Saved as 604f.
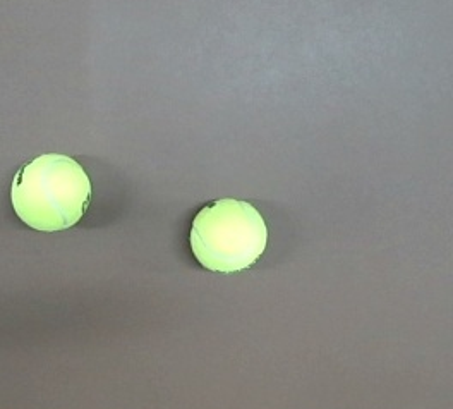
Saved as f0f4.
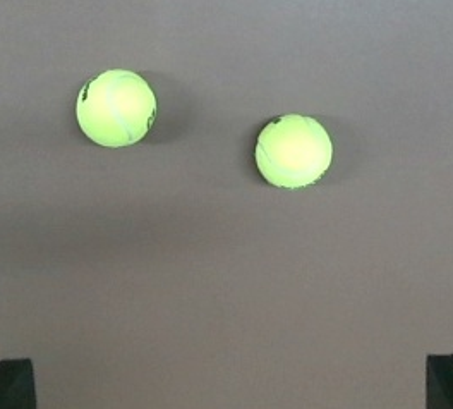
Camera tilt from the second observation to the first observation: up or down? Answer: up
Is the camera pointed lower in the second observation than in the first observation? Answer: yes
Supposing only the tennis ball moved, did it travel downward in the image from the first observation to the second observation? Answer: no
